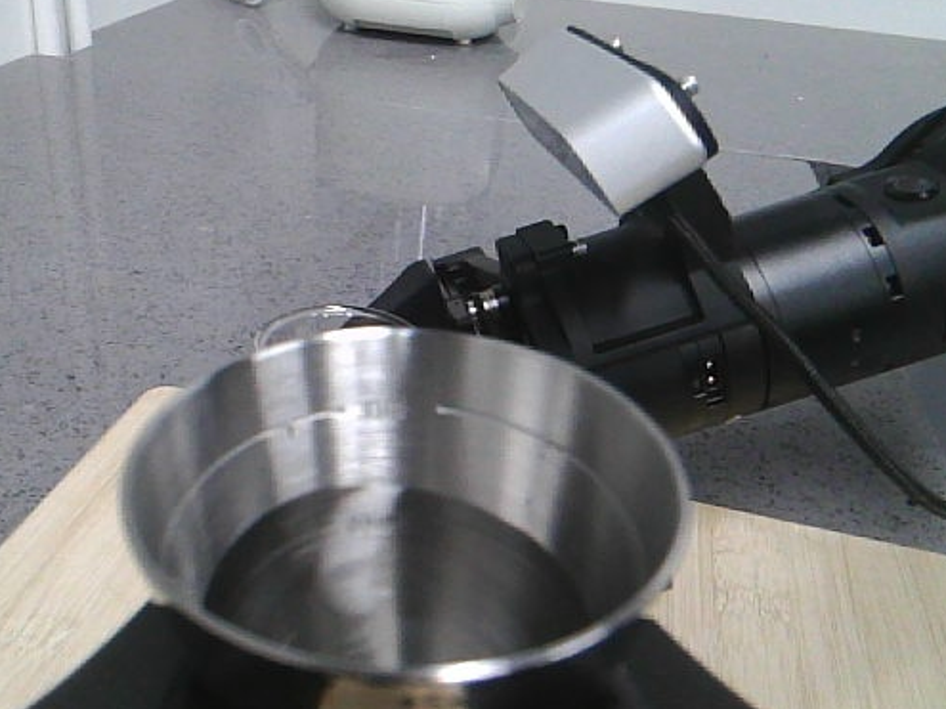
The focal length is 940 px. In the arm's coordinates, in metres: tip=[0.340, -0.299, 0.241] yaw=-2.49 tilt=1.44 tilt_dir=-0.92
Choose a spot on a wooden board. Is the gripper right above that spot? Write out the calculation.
Wooden board: pixel (860, 641)
Where the gripper would land: (389, 583)
Offset right in the picture ≈ 0.135 m
Offset up in the picture ≈ 0.102 m, after correcting for the viewing angle (in raw pixels, the point is below the landing spot)
Picture right, in the arm's axes = (cos(yaw), sin(yaw)) = (cos(-2.49), sin(-2.49)) = (-0.795, -0.606)
Picture up, in the arm's axes = (-sin(yaw), cos(yaw)) = (0.606, -0.795)
Move = offset right × picture right + offset up × picture up = 0.135 × (-0.795, -0.606) + 0.102 × (0.606, -0.795) = (-0.046, -0.163) m
Goal = tip + move = (0.340, -0.299) + (-0.046, -0.163) = (0.294, -0.462) m
Distance to move = √((-0.046)² + (-0.163)²) = 0.169 m
Lined up (within 0.02 m)? 0.169 ≥ 0.02, so no
